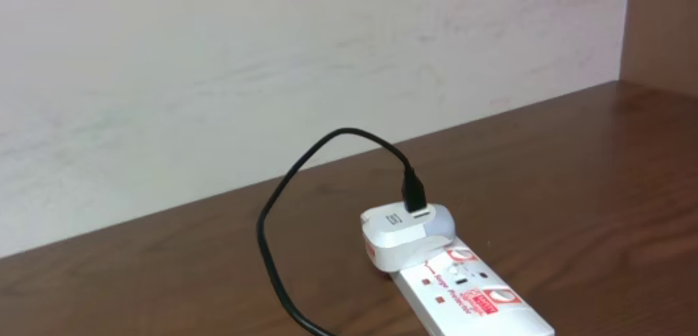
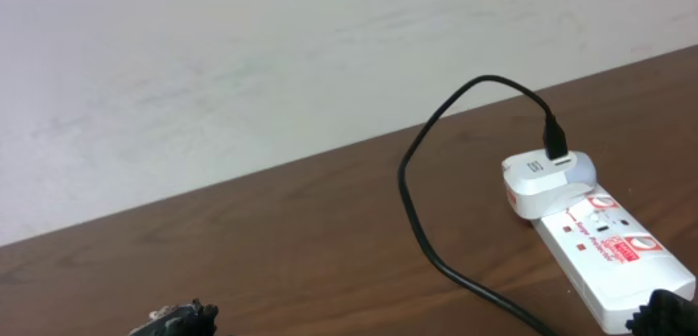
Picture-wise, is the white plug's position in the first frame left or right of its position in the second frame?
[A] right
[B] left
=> B
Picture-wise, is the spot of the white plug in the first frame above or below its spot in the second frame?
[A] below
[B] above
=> A
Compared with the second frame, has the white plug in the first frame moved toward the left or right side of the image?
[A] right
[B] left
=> B
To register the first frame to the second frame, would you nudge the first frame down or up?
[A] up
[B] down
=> A
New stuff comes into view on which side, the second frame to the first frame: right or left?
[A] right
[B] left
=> A
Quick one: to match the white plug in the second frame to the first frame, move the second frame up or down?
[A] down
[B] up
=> A
